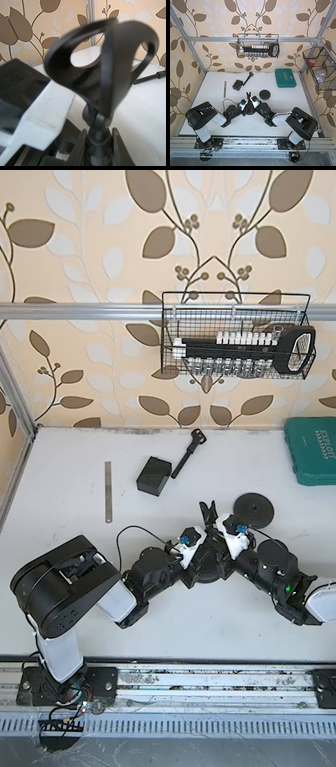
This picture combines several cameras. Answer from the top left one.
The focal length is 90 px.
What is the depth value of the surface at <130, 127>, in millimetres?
220 millimetres

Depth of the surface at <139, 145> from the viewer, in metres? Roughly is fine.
0.19 metres

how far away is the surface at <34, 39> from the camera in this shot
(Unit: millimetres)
559 millimetres

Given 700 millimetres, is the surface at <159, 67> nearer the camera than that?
yes

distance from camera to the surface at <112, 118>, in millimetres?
67 millimetres

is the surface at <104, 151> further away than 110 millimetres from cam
no

